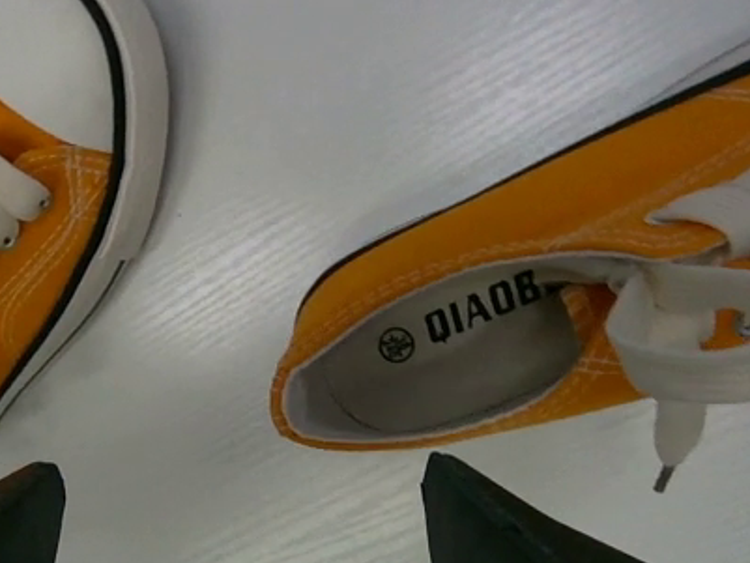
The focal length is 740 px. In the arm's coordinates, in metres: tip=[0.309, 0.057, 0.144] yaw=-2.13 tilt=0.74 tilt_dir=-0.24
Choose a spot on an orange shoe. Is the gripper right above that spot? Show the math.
Orange shoe: pixel (8, 206)
Going straight down, the gripper lands at: (299, 420)
Offset right in the picture ~ -0.092 m
Offset up in the picture ~ 0.058 m
Picture right, in the arm's axes = (cos(yaw), sin(yaw)) = (cos(-2.13), sin(-2.13)) = (-0.531, -0.848)
Picture up, in the arm's axes = (-sin(yaw), cos(yaw)) = (0.848, -0.531)
Move = offset right * picture right + offset up * picture up = -0.092 * (-0.531, -0.848) + 0.058 * (0.848, -0.531) = (0.098, 0.047) m
Target = tip + move = (0.309, 0.057) + (0.098, 0.047) = (0.407, 0.104) m
Distance to move = sqrt(0.098**2 + 0.047**2) = 0.109 m
Lined up (within 0.02 m)? 0.109 >= 0.02, so no
